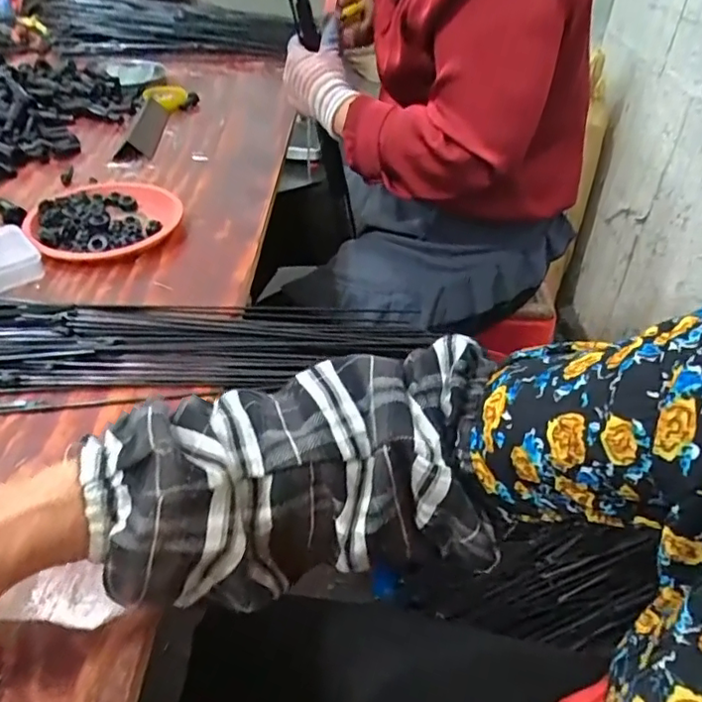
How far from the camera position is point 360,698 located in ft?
1.68

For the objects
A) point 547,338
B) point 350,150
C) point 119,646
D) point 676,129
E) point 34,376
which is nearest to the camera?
point 119,646

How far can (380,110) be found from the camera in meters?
0.70

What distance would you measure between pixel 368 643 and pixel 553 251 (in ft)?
1.88

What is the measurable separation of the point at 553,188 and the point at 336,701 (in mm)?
614

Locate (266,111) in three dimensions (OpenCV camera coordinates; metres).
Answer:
(-0.147, -0.416, 1.020)

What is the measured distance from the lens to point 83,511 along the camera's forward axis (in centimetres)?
25.2

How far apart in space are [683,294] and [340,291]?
801 mm

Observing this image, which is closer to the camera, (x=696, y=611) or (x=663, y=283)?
(x=696, y=611)

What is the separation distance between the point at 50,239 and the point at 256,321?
0.25m

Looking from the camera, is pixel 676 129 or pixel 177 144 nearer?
pixel 177 144

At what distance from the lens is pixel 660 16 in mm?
1227

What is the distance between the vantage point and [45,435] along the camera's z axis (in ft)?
1.36

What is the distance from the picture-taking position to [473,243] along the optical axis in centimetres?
81.8

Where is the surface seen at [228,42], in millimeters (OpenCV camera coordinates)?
(-238, -600, 1140)

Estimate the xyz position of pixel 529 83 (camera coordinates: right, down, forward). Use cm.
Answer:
(20.3, -30.3, 66.7)

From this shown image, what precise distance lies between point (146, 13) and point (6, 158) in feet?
2.04

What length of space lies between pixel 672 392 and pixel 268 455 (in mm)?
169

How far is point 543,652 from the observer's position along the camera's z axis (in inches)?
19.90

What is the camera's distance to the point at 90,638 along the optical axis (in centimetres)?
30.9

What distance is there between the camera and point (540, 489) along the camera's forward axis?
10.23 inches

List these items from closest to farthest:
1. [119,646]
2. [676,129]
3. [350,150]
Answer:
1. [119,646]
2. [350,150]
3. [676,129]
